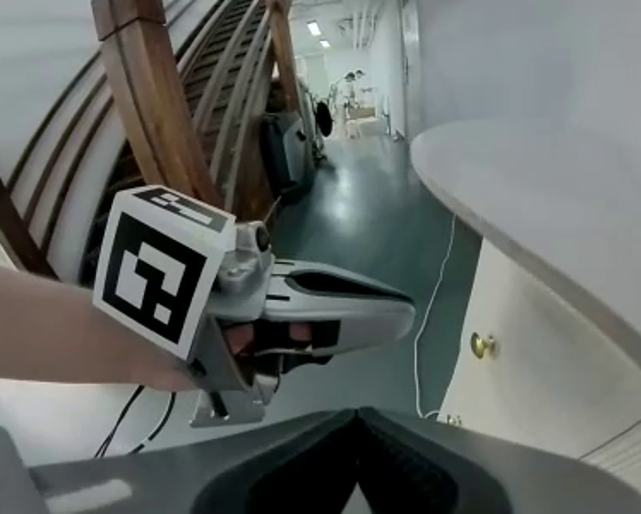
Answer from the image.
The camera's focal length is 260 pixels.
Prompt: From this vantage point, how far off is the point at (249, 72)? Give it in m. Reply in plain English.
Response: The camera is separated from the point at (249, 72) by 1.5 metres.

Prompt: distance the point at (245, 175) and the point at (419, 146)
Give it in m. Reply in plain English.
Response: The distance of the point at (245, 175) from the point at (419, 146) is about 1.6 metres.

Prompt: What distance is the point at (336, 232) from the camera at? Give it in m. Reply in plain English.
Response: The depth of the point at (336, 232) is 1.7 metres.

